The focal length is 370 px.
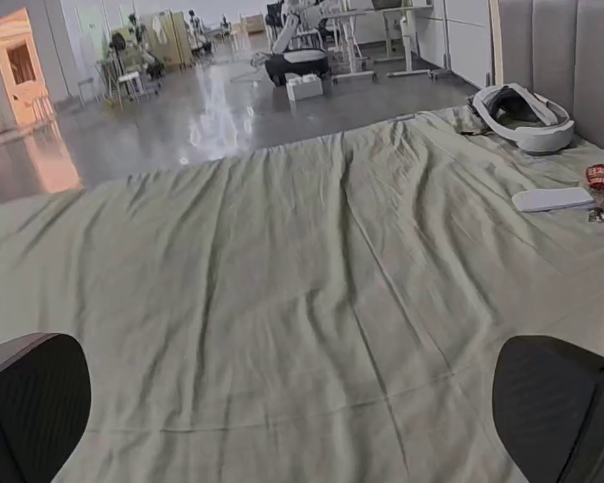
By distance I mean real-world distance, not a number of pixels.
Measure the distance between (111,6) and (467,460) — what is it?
25.849ft

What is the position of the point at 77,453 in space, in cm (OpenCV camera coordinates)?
(-23.8, 24.8, 31.9)

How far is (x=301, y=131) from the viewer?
262.2cm

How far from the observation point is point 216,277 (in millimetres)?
554

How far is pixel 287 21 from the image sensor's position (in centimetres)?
346.8

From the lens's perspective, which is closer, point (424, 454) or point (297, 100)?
point (424, 454)

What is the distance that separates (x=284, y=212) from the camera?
685 mm

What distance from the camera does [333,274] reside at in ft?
1.72

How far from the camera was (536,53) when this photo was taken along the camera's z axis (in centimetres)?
73.6

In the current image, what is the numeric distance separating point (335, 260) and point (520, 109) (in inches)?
25.99

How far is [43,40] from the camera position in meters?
4.85

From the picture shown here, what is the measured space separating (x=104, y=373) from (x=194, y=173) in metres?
0.61

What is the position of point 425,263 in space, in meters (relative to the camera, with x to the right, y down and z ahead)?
(0.175, 0.036, 0.507)

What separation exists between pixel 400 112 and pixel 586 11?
2110mm

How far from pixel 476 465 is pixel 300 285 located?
32.2cm

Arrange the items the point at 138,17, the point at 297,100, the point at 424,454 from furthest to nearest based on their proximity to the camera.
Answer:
the point at 138,17 → the point at 297,100 → the point at 424,454

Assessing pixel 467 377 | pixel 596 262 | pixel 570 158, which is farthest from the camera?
pixel 570 158

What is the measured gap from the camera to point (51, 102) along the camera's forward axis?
5459mm

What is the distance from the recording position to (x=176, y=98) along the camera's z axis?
451.1 centimetres

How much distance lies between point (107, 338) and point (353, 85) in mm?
3503

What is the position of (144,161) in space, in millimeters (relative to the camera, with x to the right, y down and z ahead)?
(-1301, -626, 2789)

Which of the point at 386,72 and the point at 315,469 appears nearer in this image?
the point at 315,469

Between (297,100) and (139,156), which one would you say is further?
(297,100)
